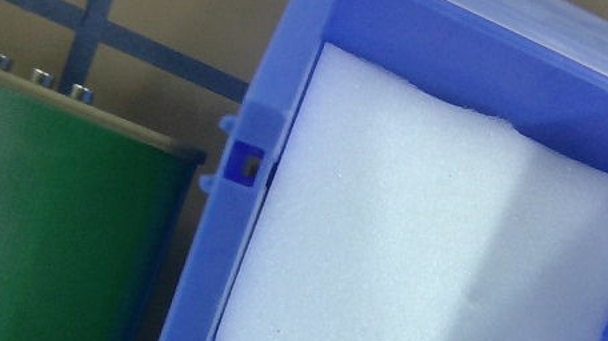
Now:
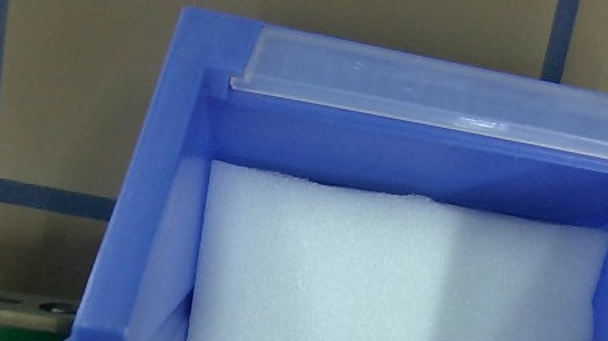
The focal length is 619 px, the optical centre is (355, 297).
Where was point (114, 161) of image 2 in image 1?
[224, 31]
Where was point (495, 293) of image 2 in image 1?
[550, 228]
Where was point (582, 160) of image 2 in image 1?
out of view
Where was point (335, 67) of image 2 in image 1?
out of view
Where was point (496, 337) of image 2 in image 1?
[542, 270]
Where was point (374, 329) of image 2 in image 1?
[434, 236]
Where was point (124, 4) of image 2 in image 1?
out of view
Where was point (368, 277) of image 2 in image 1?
[441, 186]
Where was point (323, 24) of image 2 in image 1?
out of view
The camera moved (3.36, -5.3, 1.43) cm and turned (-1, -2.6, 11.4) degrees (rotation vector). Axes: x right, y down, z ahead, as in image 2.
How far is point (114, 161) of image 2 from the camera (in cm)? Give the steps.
In image 1: (224, 31)
Lens distortion: small
With the camera's turn undone = (224, 31) rotated by (1, 2.6, -11.4) degrees = (201, 49)
Disparity in y = 49 - 161 = -112 px
Pixels from centre = 49 - 297 = -248 px
Depth = (focal length · move down - pixels from centre · move ahead) / disparity = (619 · (-5.3) - (-248) · 1.43) / (-112) = (-3280.7 - (-354.64)) / (-112) = -2926.06 / (-112) = 26.1 cm
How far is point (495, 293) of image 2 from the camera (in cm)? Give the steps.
In image 1: (550, 228)
Lens distortion: small
With the camera's turn undone = (550, 228) rotated by (1, 2.6, -11.4) degrees = (563, 175)
Disparity in y = 175 - 293 = -118 px
Pixels from centre = 175 - 297 = -122 px
Depth = (focal length · move down - pixels from centre · move ahead) / disparity = (619 · (-5.3) - (-122) · 1.43) / (-118) = (-3280.7 - (-174.46)) / (-118) = -3106.24 / (-118) = 26.3 cm
